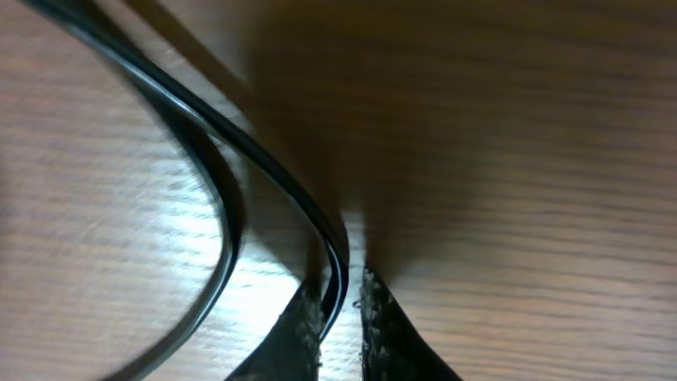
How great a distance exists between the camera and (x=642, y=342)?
0.351 ft

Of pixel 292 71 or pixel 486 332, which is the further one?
pixel 486 332

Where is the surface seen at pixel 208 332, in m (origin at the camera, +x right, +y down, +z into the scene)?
(-0.038, 0.043, 0.103)

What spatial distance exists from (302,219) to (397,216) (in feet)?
0.08

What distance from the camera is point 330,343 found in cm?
10.6

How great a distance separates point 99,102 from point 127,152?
0.01 metres

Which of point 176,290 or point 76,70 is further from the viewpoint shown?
point 176,290

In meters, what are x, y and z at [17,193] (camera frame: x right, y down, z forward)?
(-0.078, 0.001, 0.083)

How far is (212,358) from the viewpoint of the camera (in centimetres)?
10.8

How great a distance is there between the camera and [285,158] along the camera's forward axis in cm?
8.0

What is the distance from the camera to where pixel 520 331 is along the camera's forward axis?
105 millimetres

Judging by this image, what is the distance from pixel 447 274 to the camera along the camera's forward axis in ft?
0.31

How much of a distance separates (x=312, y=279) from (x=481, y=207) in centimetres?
4.8

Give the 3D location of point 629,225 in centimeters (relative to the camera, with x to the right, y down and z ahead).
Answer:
(7.7, 1.0, 8.9)

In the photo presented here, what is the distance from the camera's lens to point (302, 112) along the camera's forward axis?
76mm

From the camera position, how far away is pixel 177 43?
0.07 meters

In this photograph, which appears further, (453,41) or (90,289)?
(90,289)

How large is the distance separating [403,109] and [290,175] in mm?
30

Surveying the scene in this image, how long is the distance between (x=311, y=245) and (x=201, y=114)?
4.2cm

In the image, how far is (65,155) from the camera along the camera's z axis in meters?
0.08

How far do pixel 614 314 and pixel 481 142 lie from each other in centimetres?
7.3
